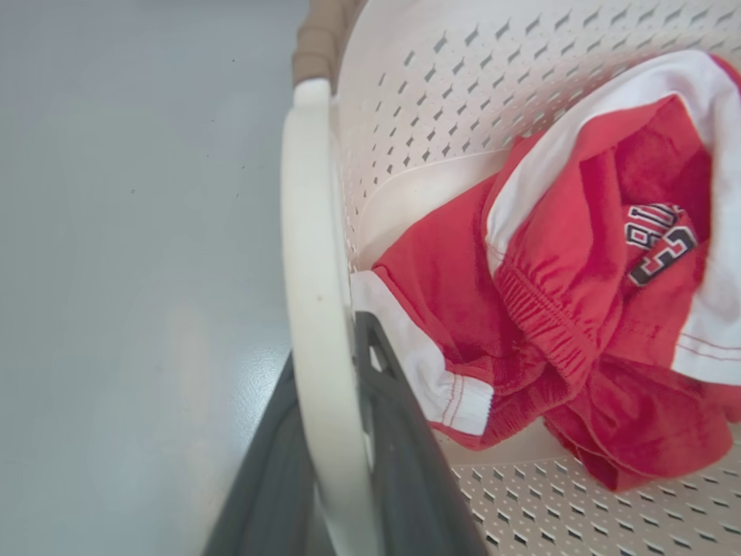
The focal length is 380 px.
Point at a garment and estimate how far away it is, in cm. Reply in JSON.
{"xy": [577, 300], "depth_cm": 15.3}
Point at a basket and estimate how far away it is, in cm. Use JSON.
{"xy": [433, 78], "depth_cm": 15.1}
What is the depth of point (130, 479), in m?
0.216
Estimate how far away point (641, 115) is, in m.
0.162
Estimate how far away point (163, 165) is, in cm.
22.8
